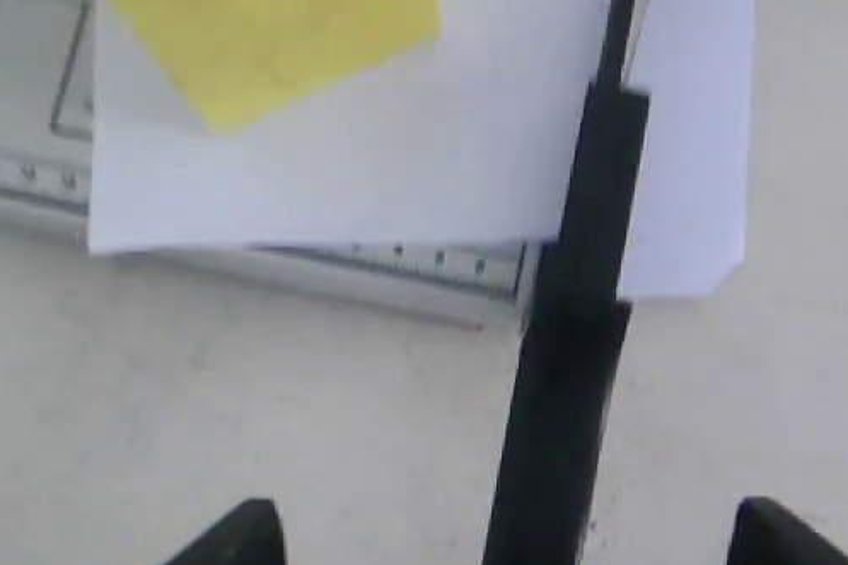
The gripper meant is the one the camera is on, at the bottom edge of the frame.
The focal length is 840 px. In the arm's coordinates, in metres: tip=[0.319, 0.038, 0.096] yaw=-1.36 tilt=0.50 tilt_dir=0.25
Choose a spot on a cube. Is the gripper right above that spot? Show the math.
Cube: pixel (268, 29)
Going straight down, the gripper lands at: (512, 507)
Gap right in the picture ≈ -0.053 m
Gap up in the picture ≈ 0.104 m
Picture right, in the arm's axes = (cos(yaw), sin(yaw)) = (cos(-1.36), sin(-1.36)) = (0.209, -0.978)
Picture up, in the arm's axes = (-sin(yaw), cos(yaw)) = (0.978, 0.209)
Move = gap right * picture right + gap up * picture up = -0.053 * (0.209, -0.978) + 0.104 * (0.978, 0.209) = (0.091, 0.074) m
Target = tip + move = (0.319, 0.038) + (0.091, 0.074) = (0.410, 0.112) m
Length of the move = sqrt(0.091^2 + 0.074^2) = 0.117 m
Lined up (within 0.02 m)? 0.117 >= 0.02, so no
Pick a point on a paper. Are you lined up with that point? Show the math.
Paper: pixel (398, 149)
Going straight down, the gripper lands at: (512, 507)
Gap right in the picture ≈ -0.028 m
Gap up in the picture ≈ 0.088 m
Picture right, in the arm's axes = (cos(yaw), sin(yaw)) = (cos(-1.36), sin(-1.36)) = (0.209, -0.978)
Picture up, in the arm's axes = (-sin(yaw), cos(yaw)) = (0.978, 0.209)
Move = gap right * picture right + gap up * picture up = -0.028 * (0.209, -0.978) + 0.088 * (0.978, 0.209) = (0.080, 0.046) m
Target = tip + move = (0.319, 0.038) + (0.080, 0.046) = (0.399, 0.084) m
Length of the move = sqrt(0.080^2 + 0.046^2) = 0.092 m
Lined up (within 0.02 m)? 0.092 >= 0.02, so no
